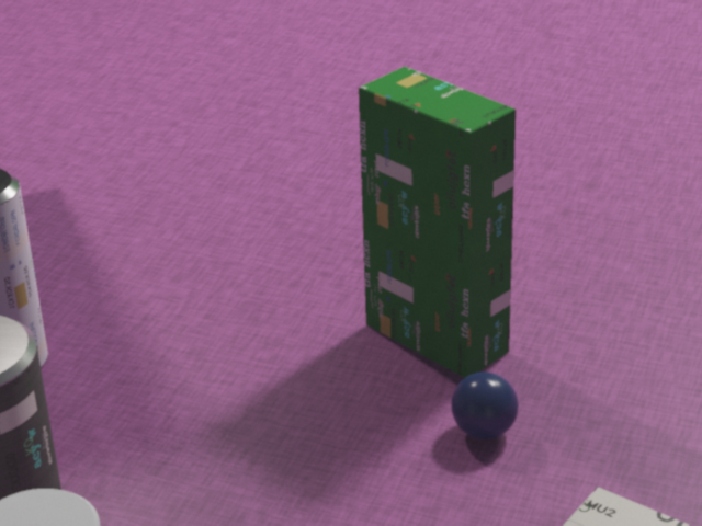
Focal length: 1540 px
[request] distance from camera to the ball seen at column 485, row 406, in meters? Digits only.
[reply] 0.894
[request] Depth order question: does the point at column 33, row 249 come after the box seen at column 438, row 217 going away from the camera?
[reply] yes
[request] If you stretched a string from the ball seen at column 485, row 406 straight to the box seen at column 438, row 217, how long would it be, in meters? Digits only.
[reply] 0.117
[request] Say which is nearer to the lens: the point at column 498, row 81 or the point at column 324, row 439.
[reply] point at column 324, row 439
